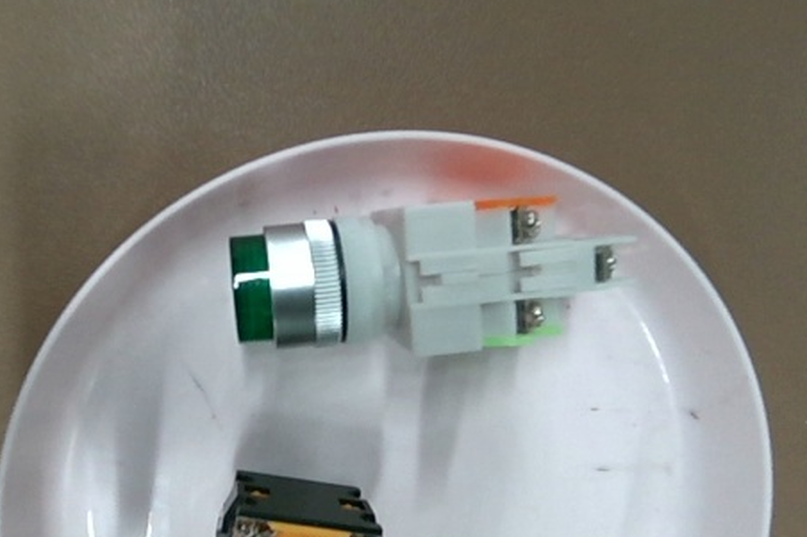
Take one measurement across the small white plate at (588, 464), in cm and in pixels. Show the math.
Physical size ≈ 18.0 cm
Opposite edges: (8, 432), (766, 432)
Size in the image = 766 - 8 = 758 px
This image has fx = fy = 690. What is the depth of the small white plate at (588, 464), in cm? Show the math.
Depth = focal length * physical size / size in the image = 690 * 18.0 / 758 = 16.4 cm
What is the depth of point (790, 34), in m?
0.176
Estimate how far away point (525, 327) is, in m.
0.140
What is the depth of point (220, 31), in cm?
16.1
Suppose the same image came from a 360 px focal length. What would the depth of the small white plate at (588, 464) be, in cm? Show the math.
Depth = focal length * physical size / size in the image = 360 * 18.0 / 758 = 8.5 cm
